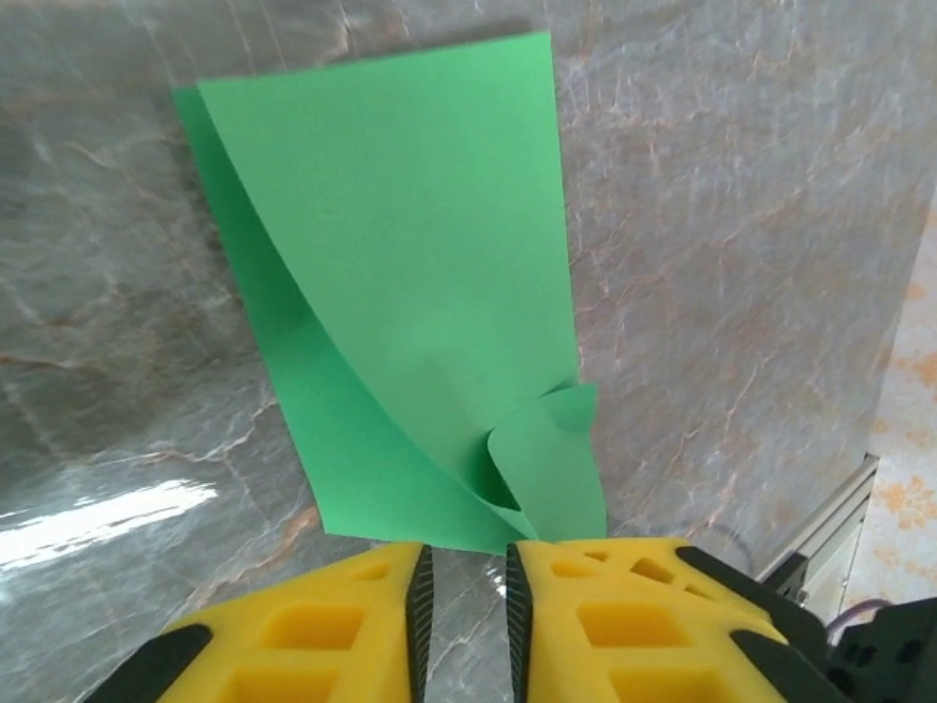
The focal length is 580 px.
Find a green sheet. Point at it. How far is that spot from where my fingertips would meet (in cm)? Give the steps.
Where the fingertips would meet: pixel (468, 566), depth ≈ 9.4 cm
Green sheet: pixel (385, 194), depth ≈ 13.0 cm
Ahead = object depth - fingertip depth = 13.0 - 9.4 = 3.6 cm
Right of the fingertips ≈ -1.8 cm
Down from the fingertips ≈ -7.1 cm
Distance = √(ahead² + right² + down²) = √(3.6² + (-1.8)² + (-7.1)²) = 8.2 cm
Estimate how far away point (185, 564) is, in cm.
12.2
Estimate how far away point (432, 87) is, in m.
0.131
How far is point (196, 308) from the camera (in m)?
0.110
